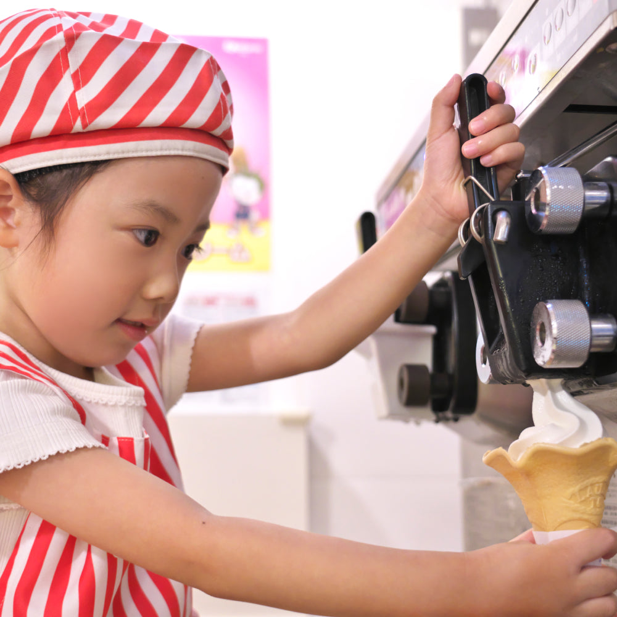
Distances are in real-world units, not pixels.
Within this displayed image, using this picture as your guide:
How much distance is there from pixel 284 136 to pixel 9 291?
1.42 meters

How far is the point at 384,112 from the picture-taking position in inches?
74.5

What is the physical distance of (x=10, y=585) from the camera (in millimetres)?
521

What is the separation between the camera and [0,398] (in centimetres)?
48

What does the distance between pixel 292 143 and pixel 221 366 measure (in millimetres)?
1272

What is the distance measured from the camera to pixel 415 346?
33.3 inches

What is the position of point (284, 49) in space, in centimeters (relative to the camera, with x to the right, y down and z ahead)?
(-7, -78, 192)

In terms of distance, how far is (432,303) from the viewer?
29.5 inches

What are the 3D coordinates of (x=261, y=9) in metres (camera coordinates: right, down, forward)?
(-0.14, -0.91, 1.93)

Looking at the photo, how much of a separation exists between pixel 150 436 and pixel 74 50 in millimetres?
397

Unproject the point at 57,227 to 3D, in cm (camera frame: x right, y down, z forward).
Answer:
(-22, -7, 55)

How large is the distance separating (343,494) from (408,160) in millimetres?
1253

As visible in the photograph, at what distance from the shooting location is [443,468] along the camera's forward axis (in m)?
1.79

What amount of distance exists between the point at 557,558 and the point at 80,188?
1.49 feet

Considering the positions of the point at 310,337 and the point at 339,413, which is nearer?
the point at 310,337

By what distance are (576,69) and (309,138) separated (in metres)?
1.59

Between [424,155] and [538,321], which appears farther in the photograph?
[424,155]

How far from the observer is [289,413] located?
1.71 meters

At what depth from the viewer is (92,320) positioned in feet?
1.86

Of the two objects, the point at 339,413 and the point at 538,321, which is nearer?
the point at 538,321

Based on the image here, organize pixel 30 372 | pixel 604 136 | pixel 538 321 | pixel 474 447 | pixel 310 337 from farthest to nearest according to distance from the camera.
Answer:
pixel 474 447
pixel 310 337
pixel 30 372
pixel 604 136
pixel 538 321

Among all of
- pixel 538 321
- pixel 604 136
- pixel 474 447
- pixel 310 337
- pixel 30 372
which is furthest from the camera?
pixel 474 447

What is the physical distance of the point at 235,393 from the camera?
6.01 feet
